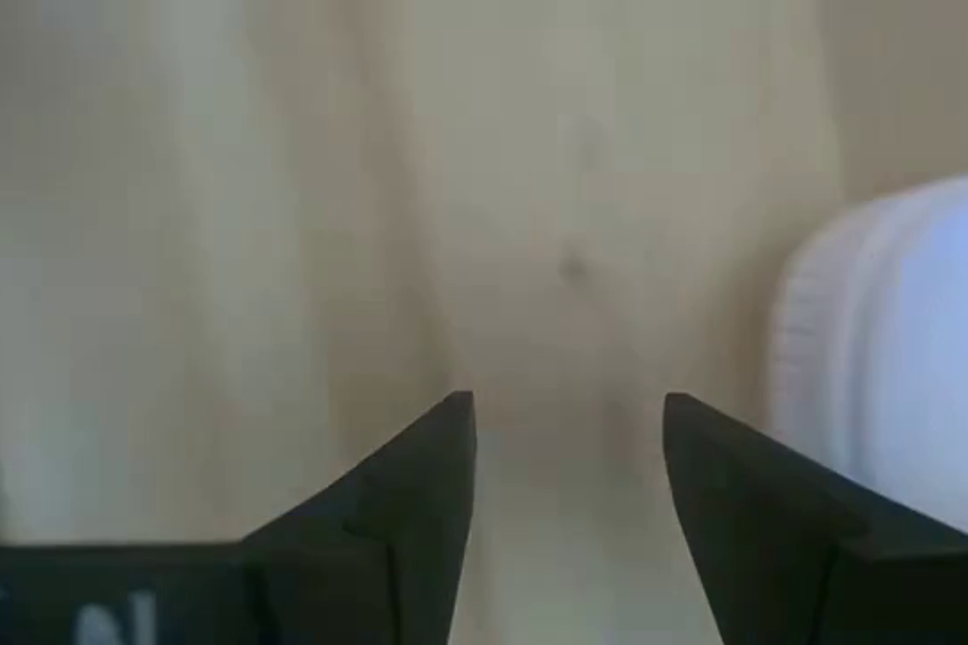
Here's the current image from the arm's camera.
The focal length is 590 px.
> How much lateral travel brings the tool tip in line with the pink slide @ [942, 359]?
7.4 cm to the right.
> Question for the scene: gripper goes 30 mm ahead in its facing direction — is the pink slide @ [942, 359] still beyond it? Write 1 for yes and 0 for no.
0
